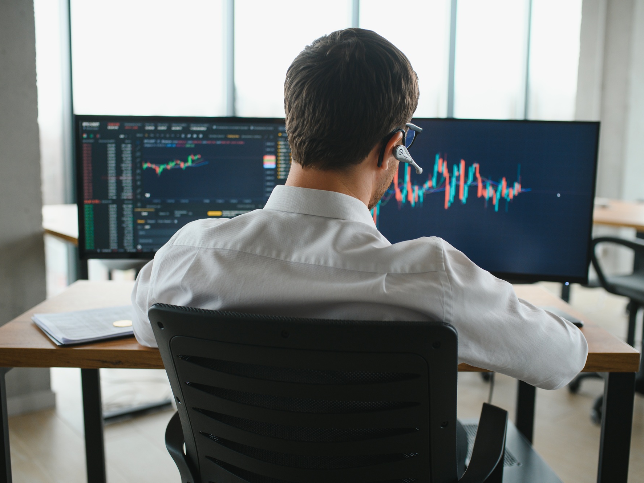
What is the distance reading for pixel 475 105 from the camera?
5241 millimetres

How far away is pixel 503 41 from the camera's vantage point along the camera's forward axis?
17.1ft

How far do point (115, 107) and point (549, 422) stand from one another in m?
3.12

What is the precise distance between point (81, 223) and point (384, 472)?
3.40ft

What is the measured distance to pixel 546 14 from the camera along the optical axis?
530cm

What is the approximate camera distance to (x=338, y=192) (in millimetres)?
896

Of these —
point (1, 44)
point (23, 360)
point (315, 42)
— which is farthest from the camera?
point (1, 44)

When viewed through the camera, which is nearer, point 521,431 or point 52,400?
point 521,431

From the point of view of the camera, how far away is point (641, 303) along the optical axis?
2.39 m

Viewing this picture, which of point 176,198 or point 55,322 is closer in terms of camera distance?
point 55,322

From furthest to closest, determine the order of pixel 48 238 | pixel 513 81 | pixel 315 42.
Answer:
pixel 513 81, pixel 48 238, pixel 315 42

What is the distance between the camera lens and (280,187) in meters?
0.90

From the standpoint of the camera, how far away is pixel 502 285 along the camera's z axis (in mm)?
788

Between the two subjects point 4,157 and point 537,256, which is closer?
point 537,256

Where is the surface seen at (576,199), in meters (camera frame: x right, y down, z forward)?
(0.61, -0.10, 1.33)

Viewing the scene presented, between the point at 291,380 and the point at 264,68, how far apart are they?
151 inches

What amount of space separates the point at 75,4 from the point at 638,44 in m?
4.63

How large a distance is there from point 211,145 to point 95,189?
32 cm

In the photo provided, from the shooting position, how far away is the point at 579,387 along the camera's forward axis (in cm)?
266

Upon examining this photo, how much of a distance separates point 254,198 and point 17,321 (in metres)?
0.63

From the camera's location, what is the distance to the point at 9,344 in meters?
1.12

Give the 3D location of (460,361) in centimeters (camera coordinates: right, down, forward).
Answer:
(21, 18, 84)

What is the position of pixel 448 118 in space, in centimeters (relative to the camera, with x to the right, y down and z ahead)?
(31, -30, 136)
